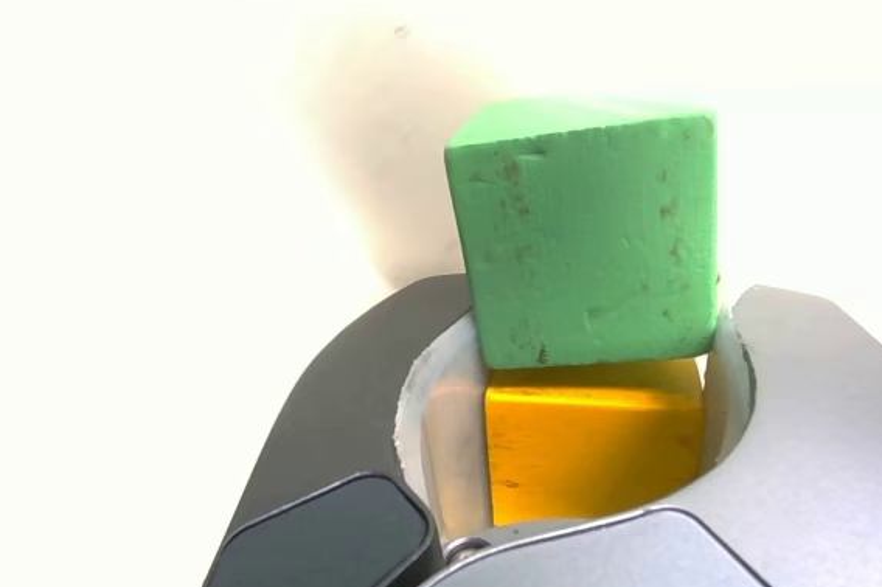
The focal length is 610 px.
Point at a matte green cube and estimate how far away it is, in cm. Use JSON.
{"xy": [584, 204], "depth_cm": 8.6}
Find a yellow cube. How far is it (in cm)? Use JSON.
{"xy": [589, 441], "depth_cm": 10.5}
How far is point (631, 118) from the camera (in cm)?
8.2
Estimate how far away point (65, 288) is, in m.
0.198
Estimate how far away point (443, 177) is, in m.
0.163
